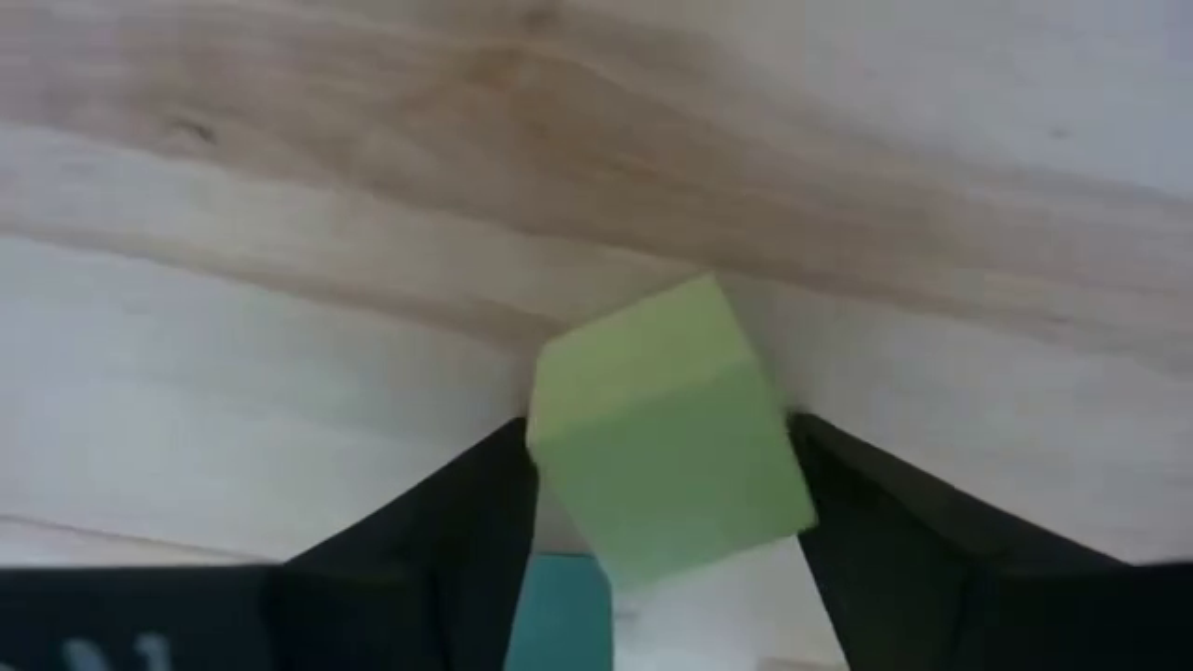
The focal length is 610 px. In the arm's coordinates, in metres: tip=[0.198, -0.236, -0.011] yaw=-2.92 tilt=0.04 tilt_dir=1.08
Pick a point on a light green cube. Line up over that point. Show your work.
Light green cube: pixel (673, 420)
Spot straight below the gripper: (664, 443)
Offset right in the image ≈ -0.001 m
Offset up in the image ≈ 0.019 m
Image right, in the arm's axes = (cos(yaw), sin(yaw)) = (cos(-2.92), sin(-2.92)) = (-0.976, -0.220)
Image up, in the arm's axes = (-sin(yaw), cos(yaw)) = (0.220, -0.976)
Move = offset right * image right + offset up * image up = -0.001 * (-0.976, -0.220) + 0.019 * (0.220, -0.976) = (0.005, -0.018) m
Target = tip + move = (0.198, -0.236) + (0.005, -0.018) = (0.203, -0.254) m
Distance to move = sqrt(0.005^2 + (-0.018)^2) = 0.019 m
Lined up before the move (within 0.02 m)? 0.019 < 0.02, so yes
